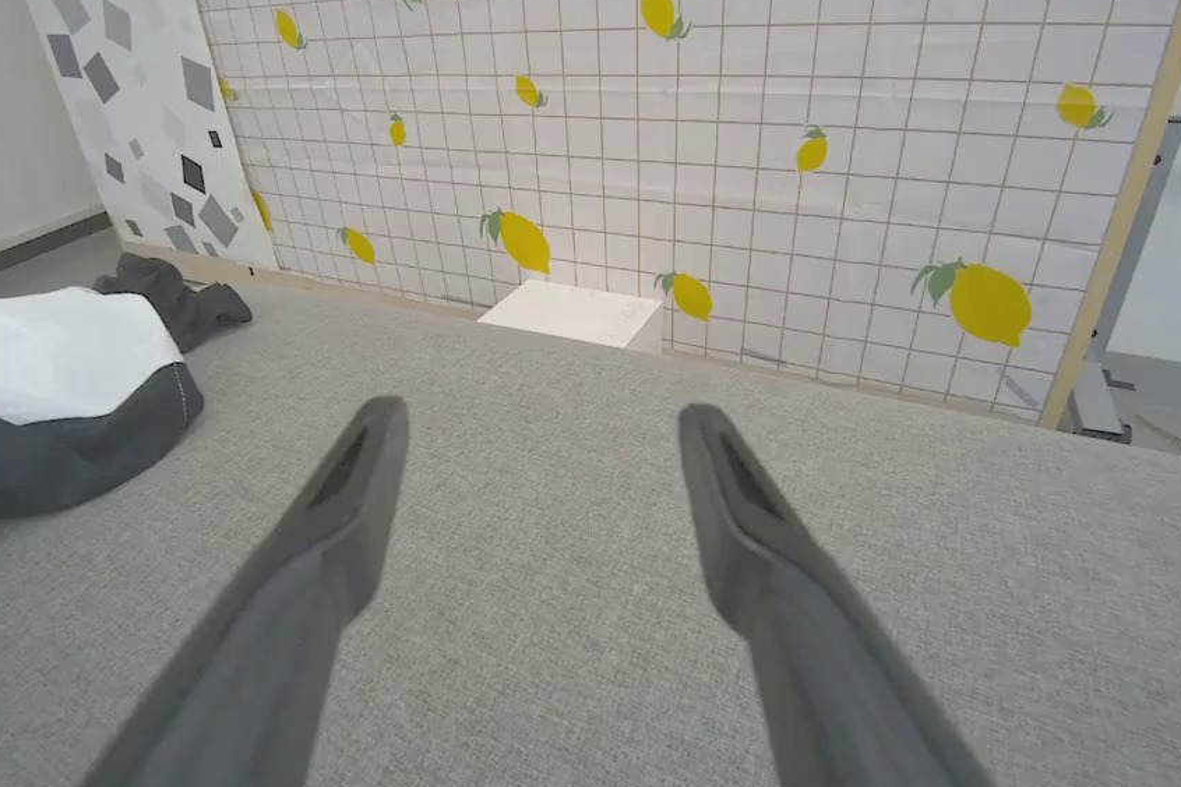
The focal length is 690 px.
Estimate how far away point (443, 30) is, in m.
0.919
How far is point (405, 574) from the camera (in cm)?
27.1
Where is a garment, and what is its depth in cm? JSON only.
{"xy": [18, 398], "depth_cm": 34.6}
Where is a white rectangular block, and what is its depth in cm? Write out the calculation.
Position in the image: (607, 318)
Opposite edges: (504, 299), (661, 327)
Apparent size = √((661 - 504)² + (327 - 299)²) = 159 px
Actual size ≈ 23.2 cm
Depth = focal length · actual size / apparent size = 690 · 23.2 / 159 = 100.7 cm
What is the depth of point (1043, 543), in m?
0.259
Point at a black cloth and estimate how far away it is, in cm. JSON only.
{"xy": [204, 311], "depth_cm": 48.8}
